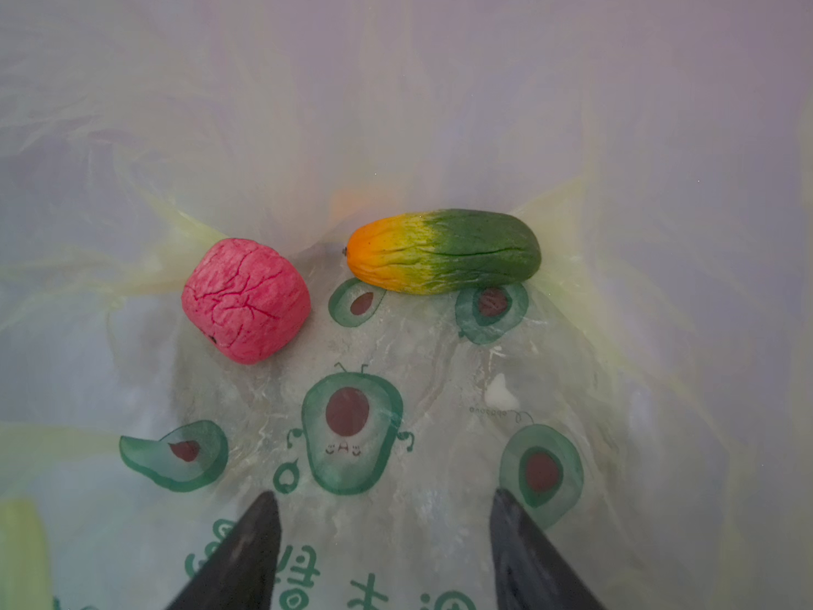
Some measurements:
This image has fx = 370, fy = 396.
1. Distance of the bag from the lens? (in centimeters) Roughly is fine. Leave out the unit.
21
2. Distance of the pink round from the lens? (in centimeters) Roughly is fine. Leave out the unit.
20
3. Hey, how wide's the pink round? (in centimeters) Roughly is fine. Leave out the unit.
7
